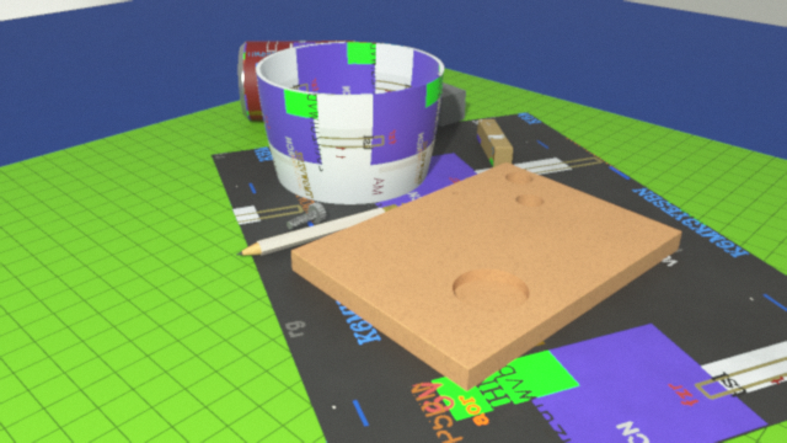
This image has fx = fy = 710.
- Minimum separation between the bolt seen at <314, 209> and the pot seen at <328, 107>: 2 cm
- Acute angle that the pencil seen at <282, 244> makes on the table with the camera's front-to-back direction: 58 degrees
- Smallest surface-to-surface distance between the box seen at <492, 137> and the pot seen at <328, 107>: 5 cm
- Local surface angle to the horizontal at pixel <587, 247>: 0 degrees
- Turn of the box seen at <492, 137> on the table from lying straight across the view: 84 degrees
